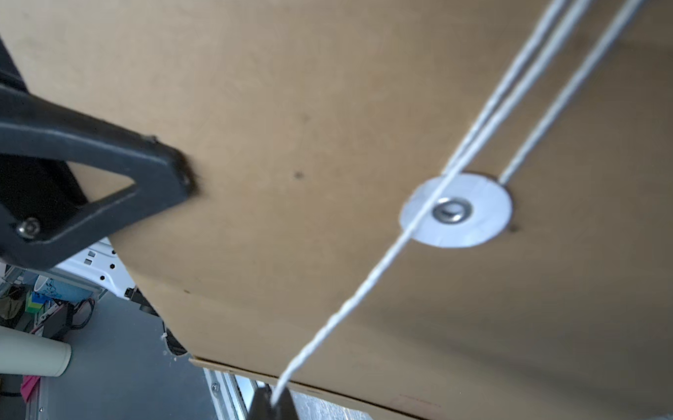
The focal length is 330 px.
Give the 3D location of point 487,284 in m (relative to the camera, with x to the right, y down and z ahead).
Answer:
(0.046, 0.022, 0.115)

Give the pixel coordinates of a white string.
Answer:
[349,303]

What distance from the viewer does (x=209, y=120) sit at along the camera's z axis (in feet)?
0.26

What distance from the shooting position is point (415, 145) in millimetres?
77

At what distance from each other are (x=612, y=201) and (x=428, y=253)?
4.1 centimetres

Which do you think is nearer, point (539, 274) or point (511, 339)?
point (539, 274)

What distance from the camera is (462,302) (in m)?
0.13

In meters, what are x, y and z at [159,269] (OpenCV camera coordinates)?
(-0.082, 0.026, 0.141)

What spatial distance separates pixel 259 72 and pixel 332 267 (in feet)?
0.23

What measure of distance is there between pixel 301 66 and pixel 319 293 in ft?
0.29

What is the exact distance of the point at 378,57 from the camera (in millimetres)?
64

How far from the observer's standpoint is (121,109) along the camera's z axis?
3.14 inches

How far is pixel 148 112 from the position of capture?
0.260ft

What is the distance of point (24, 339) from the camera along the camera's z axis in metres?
0.56

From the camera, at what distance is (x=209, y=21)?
6.1 cm

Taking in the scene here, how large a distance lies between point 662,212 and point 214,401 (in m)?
0.52

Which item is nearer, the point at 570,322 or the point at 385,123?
the point at 385,123

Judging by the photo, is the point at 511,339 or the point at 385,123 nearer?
the point at 385,123
